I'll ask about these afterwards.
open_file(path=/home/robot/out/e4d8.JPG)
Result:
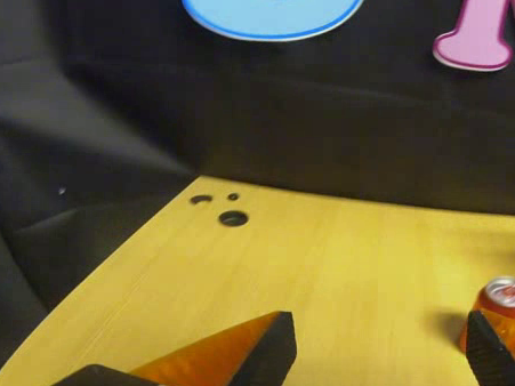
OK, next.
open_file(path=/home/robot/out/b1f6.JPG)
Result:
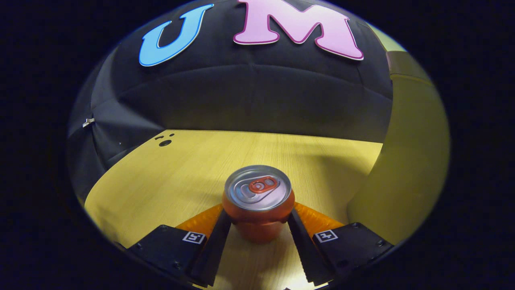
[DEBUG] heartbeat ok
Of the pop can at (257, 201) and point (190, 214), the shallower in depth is the pop can at (257, 201).
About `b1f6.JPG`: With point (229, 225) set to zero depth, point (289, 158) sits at 22.6 cm.
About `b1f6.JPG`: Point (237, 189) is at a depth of 10.0 cm.
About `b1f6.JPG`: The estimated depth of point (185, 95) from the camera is 36.1 cm.
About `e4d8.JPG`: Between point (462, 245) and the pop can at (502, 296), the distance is 24.9 cm.
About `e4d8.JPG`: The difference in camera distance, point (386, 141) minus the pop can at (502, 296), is 25.6 cm.
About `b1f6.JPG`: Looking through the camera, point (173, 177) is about 25.4 cm away.
